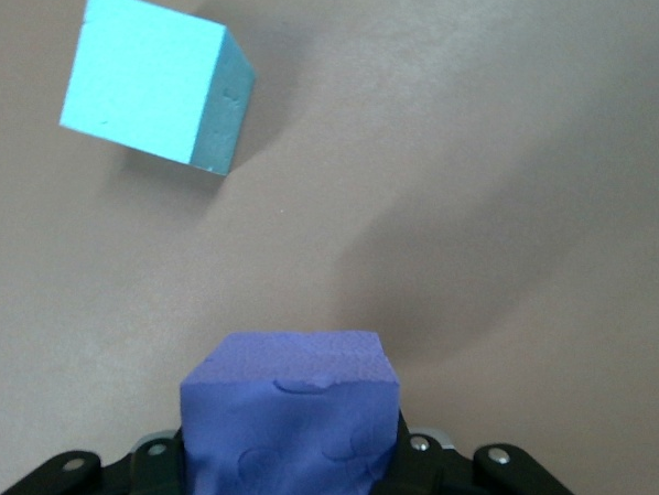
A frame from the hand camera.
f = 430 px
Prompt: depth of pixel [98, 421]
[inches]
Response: About 10 in.

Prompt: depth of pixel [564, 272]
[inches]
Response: About 9 in.

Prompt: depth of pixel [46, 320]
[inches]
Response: About 10 in.

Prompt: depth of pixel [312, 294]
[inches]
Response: About 10 in.

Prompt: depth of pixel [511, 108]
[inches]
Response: About 9 in.

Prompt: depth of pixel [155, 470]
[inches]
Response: About 4 in.

